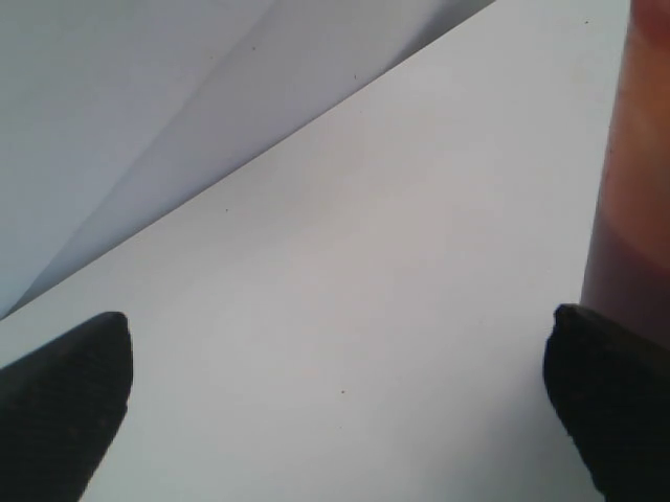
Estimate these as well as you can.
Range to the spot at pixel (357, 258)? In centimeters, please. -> The spot at pixel (357, 258) sits about 27.8 cm away.
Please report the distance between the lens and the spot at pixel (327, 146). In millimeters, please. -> I'd say 362 mm.
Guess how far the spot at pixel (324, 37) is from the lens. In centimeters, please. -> 35.4 cm, roughly.
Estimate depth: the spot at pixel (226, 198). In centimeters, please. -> Depth: 34.0 cm.
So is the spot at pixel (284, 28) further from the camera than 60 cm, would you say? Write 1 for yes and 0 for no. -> 0
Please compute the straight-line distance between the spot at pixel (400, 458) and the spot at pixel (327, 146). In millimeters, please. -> About 221 mm, straight-line.
